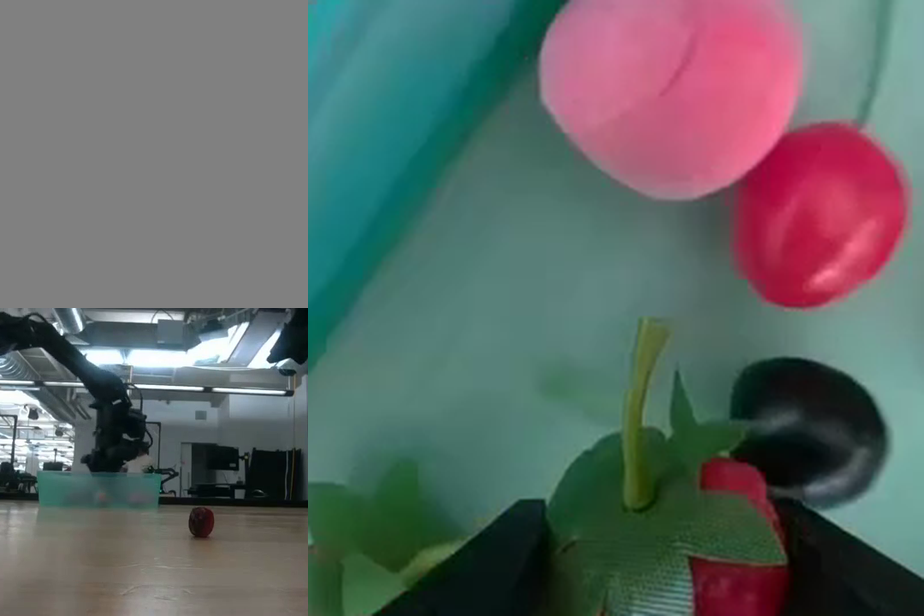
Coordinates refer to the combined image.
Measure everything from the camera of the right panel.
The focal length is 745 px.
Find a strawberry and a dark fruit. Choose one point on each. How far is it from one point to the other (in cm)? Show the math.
Strawberry: at (680, 571), depth ≈ 8.6 cm
Dark fruit: at (813, 429), depth ≈ 11.8 cm
Gap across the image ≈ 3.0 cm
Depth gap = 11.8 − 8.6 = 3.2 cm
Total distance = √(gap across the image² + depth gap²) = √(3.0² + 3.2²) = 4.4 cm
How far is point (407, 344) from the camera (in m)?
0.129
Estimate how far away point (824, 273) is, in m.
0.110
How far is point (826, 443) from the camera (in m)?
0.118
